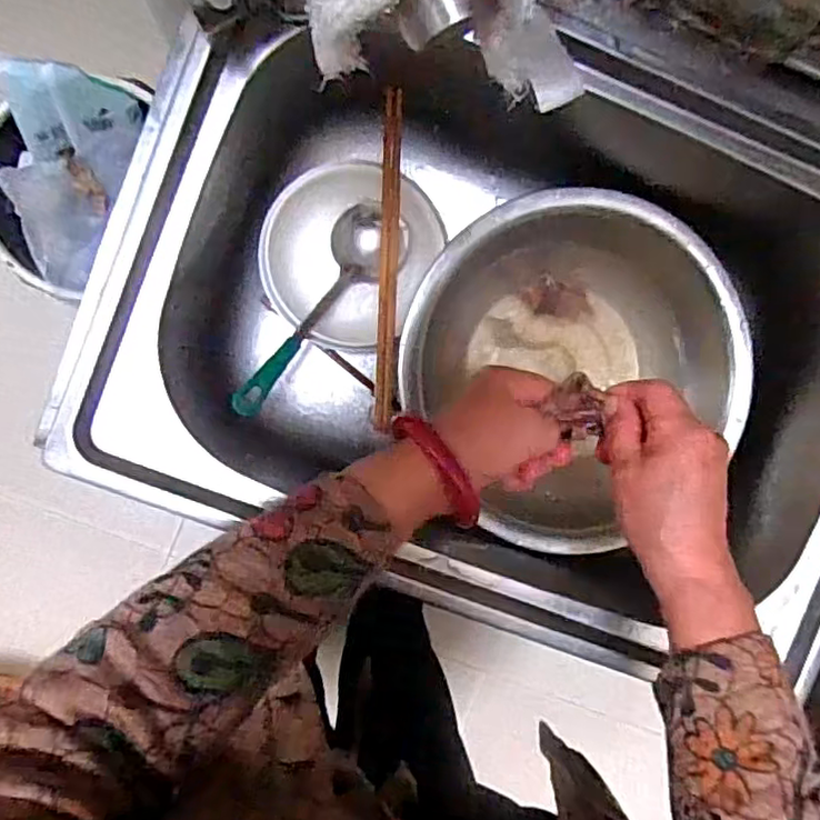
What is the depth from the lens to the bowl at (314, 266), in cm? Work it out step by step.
Opposite edges: (408, 177), (321, 345)
Actual size across the line of sight ≈ 15.2 cm
Size in the image = √((408 - 321)² + (345 - 177)²) = 189 px
Focal length ≈ 690 px
Depth = focal length · actual size / size in the image = 690 · 15.2 / 189 = 55.5 cm
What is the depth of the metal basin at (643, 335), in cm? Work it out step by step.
Opposite edges: (575, 188), (575, 554)
Actual size across the line of sight ≈ 30.6 cm
Size in the image = 554 - 188 = 366 px
Depth = focal length · actual size / size in the image = 690 · 30.6 / 366 = 57.7 cm
